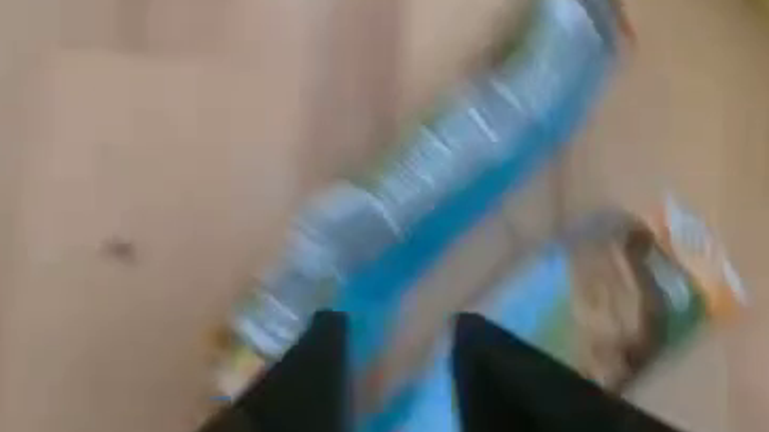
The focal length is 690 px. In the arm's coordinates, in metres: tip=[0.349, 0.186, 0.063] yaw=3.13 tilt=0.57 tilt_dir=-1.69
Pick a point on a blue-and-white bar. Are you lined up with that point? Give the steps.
Blue-and-white bar: at (439, 185)
Spot straight below the gripper: (358, 349)
Gap right in the image ≈ 0.019 m
Gap up in the image ≈ 0.040 m
Image right, in the arm's axes = (cos(yaw), sin(yaw)) = (cos(3.13), sin(3.13)) = (-1.000, 0.012)
Image up, in the arm's axes = (-sin(yaw), cos(yaw)) = (-0.012, -1.000)
Move = gap right × image right + gap up × image up = 0.019 × (-1.000, 0.012) + 0.040 × (-0.012, -1.000) = (-0.019, -0.040) m
Target = tip + move = (0.349, 0.186) + (-0.019, -0.040) = (0.330, 0.146) m
Length of the move = √((-0.019)² + (-0.040)²) = 0.044 m
Lined up (within 0.02 m)? 0.044 ≥ 0.02, so no
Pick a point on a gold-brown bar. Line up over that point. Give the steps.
Gold-brown bar: at (619, 295)
Spot straight below the gripper: (358, 349)
Gap right in the image ≈ 0.072 m
Gap up in the image ≈ 0.015 m
Image right, in the arm's axes = (cos(yaw), sin(yaw)) = (cos(3.13), sin(3.13)) = (-1.000, 0.012)
Image up, in the arm's axes = (-sin(yaw), cos(yaw)) = (-0.012, -1.000)
Move = gap right × image right + gap up × image up = 0.072 × (-1.000, 0.012) + 0.015 × (-0.012, -1.000) = (-0.072, -0.014) m
Target = tip + move = (0.349, 0.186) + (-0.072, -0.014) = (0.277, 0.172) m
Length of the move = √((-0.072)² + (-0.014)²) = 0.073 m
Lined up before the move (within 0.02 m)? 0.073 ≥ 0.02, so no
